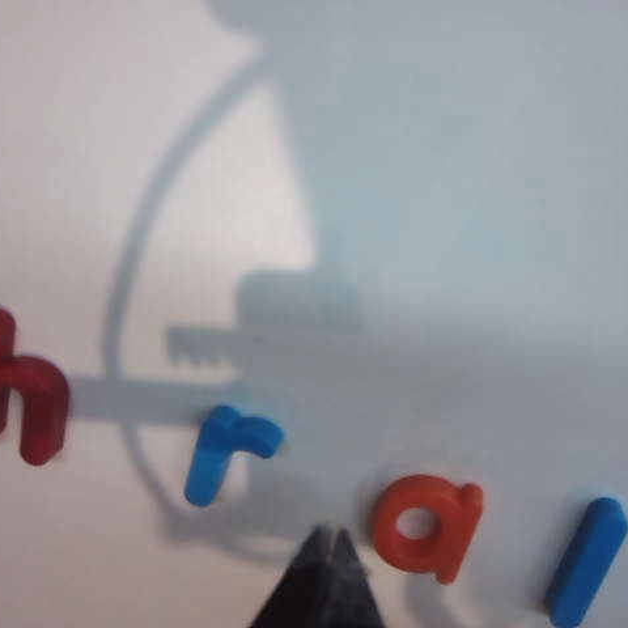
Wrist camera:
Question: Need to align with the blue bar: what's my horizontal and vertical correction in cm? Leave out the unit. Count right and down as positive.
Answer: (5.0, 2.7)

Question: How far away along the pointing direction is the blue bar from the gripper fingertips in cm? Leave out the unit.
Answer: 1.8

